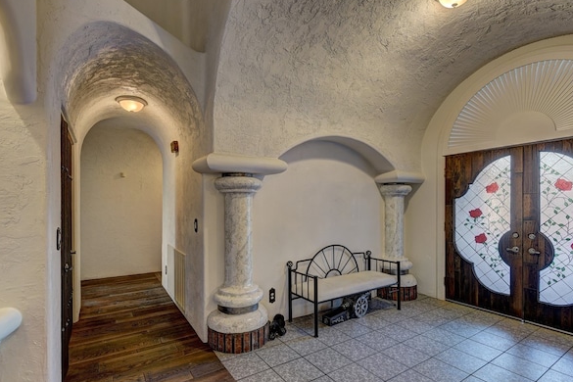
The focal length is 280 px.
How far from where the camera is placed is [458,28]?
110 inches

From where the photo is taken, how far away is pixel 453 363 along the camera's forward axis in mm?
2324

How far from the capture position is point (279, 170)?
287 centimetres

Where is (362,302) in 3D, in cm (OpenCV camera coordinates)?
(92, 133, 336)

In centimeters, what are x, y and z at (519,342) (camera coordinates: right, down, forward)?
(226, 147, 270)

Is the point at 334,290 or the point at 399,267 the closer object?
the point at 334,290

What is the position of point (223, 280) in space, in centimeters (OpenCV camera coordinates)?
(-61, 88, 275)

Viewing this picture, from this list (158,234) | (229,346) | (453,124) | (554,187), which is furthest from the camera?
(158,234)

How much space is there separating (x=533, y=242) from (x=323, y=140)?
102 inches

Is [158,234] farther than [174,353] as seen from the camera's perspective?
Yes

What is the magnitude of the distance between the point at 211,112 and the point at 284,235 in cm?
156

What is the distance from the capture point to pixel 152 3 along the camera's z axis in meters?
2.49

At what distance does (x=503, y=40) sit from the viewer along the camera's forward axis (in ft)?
10.0

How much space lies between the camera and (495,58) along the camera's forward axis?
334cm

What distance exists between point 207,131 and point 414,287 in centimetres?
343

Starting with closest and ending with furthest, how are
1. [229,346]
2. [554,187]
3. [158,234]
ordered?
[229,346], [554,187], [158,234]

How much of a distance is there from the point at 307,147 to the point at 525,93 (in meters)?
2.49

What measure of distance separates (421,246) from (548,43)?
271 cm

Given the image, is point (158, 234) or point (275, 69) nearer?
point (275, 69)

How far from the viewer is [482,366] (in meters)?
2.29

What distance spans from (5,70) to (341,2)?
2.23 m

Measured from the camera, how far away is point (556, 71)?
9.62 ft

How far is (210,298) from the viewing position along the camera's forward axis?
2.69 metres
